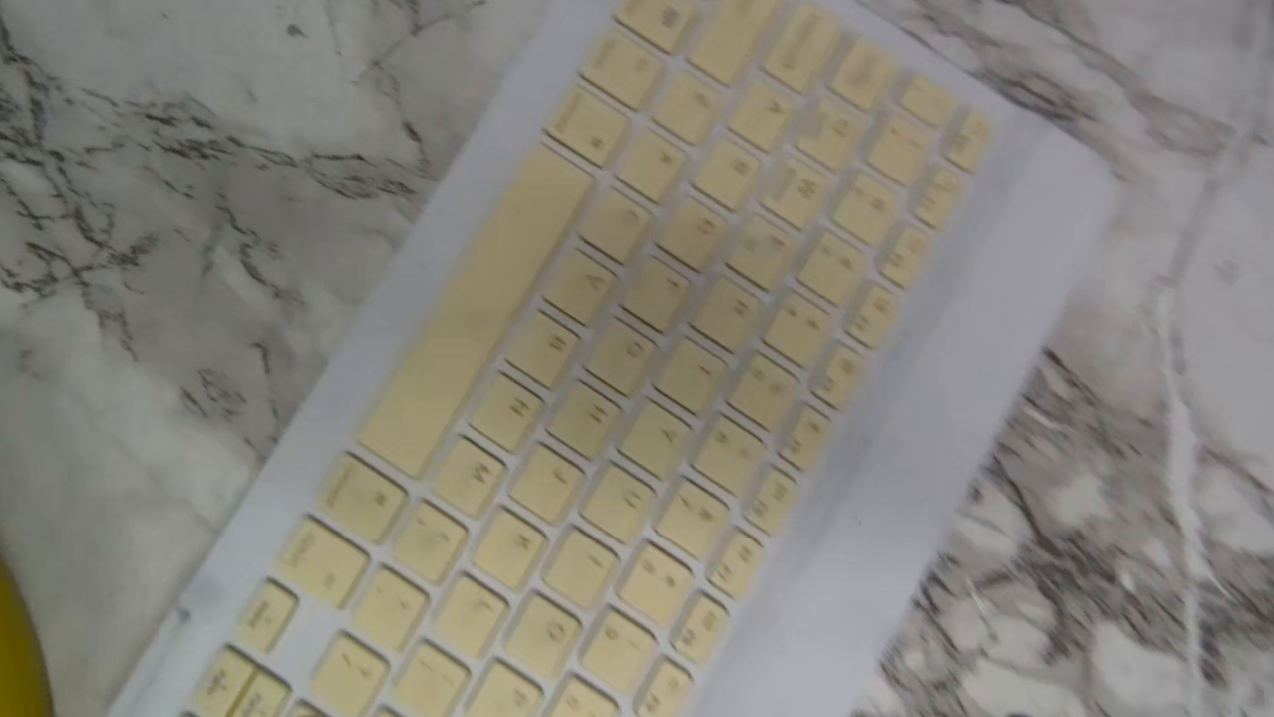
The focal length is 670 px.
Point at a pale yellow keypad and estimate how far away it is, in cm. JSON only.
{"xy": [323, 563], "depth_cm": 16.1}
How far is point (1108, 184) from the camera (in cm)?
17.8
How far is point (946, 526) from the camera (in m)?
0.169
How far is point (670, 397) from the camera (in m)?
0.169
